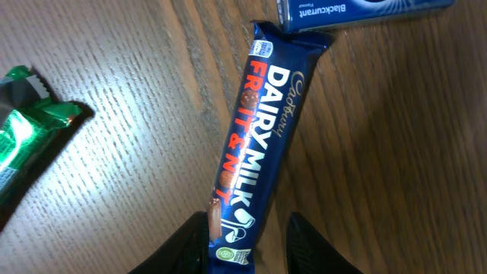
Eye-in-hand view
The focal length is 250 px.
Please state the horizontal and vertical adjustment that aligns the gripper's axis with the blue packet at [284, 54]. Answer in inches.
right 0.8 inches, then up 2.2 inches
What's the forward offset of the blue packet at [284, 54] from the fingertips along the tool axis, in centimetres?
5.6 centimetres
